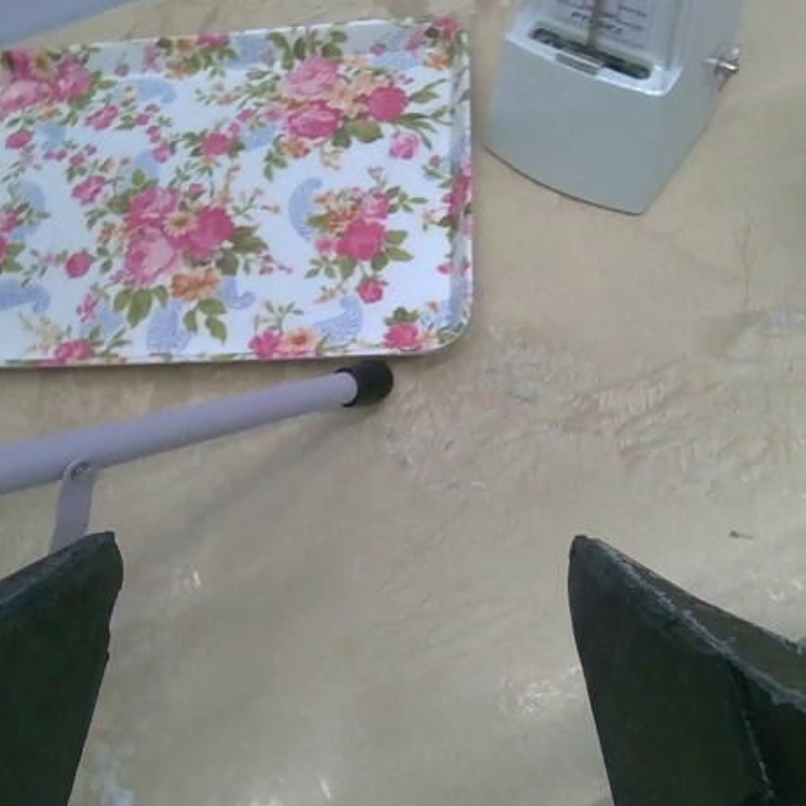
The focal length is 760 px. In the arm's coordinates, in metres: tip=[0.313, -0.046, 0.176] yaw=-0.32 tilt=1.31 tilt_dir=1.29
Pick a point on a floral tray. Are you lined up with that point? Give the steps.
Floral tray: pixel (189, 193)
Going straight down, the gripper lands at: (420, 677)
Error right in the image: about -0.115 m
Error up in the image: about 0.245 m
Image right, in the arm's axes = (cos(yaw), sin(yaw)) = (cos(-0.32), sin(-0.32)) = (0.949, -0.315)
Image up, in the arm's axes = (-sin(yaw), cos(yaw)) = (0.315, 0.949)
Move = error right * image right + error up * image up = -0.115 * (0.949, -0.315) + 0.245 * (0.315, 0.949) = (-0.032, 0.269) m
Goal = tip + move = (0.313, -0.046) + (-0.032, 0.269) = (0.281, 0.223) m
Distance to move = sqrt((-0.032)^2 + 0.269^2) = 0.271 m
Lined up (within 0.02 m)? 0.271 >= 0.02, so no
